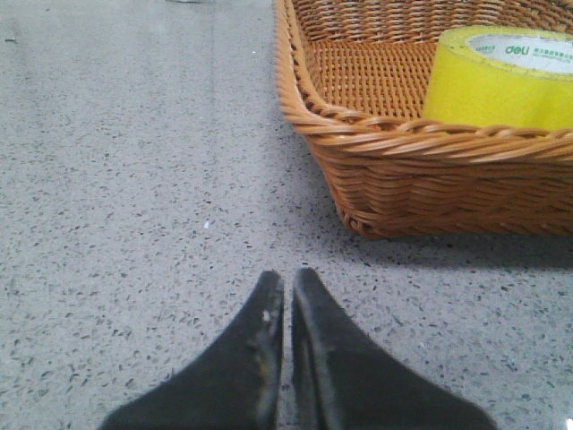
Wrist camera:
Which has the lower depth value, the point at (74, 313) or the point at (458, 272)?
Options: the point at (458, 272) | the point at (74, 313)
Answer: the point at (74, 313)
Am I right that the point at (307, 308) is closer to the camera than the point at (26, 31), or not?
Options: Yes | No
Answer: Yes
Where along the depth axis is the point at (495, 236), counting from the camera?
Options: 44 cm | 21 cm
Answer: 21 cm
